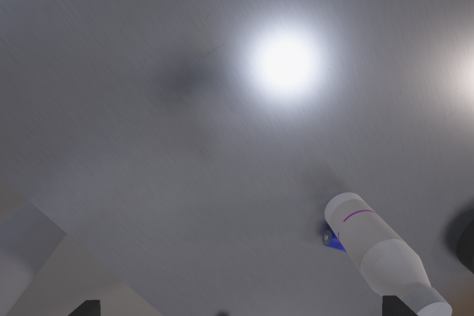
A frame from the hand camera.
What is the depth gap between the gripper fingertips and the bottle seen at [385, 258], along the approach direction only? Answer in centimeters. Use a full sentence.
For the fingertips to be even with the bottle seen at [385, 258], the arm must advance 11.5 cm.
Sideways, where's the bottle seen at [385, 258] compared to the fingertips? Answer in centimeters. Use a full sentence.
The arm's lateral step to align the jaws with the bottle seen at [385, 258] is 10.9 cm to the right.
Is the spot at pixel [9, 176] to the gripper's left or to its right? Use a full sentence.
To bring the tool in line with the spot at pixel [9, 176], nudge it left.
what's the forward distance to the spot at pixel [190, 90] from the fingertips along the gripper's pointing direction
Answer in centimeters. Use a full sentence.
To be level with the spot at pixel [190, 90], the gripper must still advance 14.6 cm.
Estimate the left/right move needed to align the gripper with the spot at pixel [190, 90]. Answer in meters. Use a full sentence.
With respect to the gripper tips, the lateral displacement of the spot at pixel [190, 90] is 0.049 m to the left.
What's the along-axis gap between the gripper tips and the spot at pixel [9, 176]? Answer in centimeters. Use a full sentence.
Counting only the direction the gripper points, the spot at pixel [9, 176] is ahead of the jaw tips by 14.8 cm.
